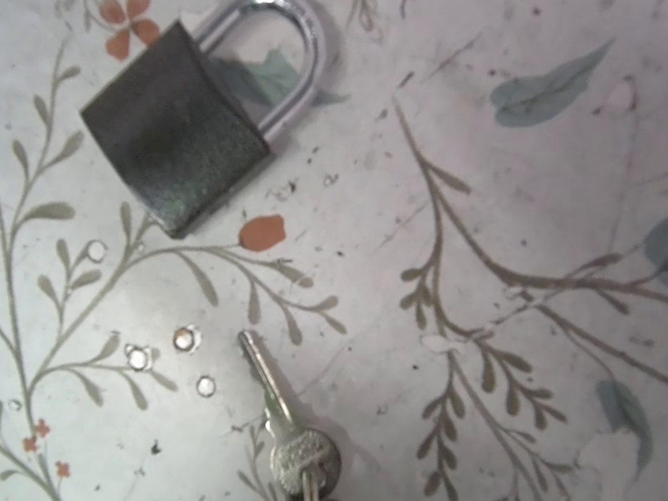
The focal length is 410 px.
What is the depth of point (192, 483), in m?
0.101
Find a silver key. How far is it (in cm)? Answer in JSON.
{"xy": [303, 448], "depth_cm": 9.6}
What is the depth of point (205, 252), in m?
0.097
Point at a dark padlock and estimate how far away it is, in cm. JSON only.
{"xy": [181, 141], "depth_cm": 8.3}
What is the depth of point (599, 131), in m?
0.087
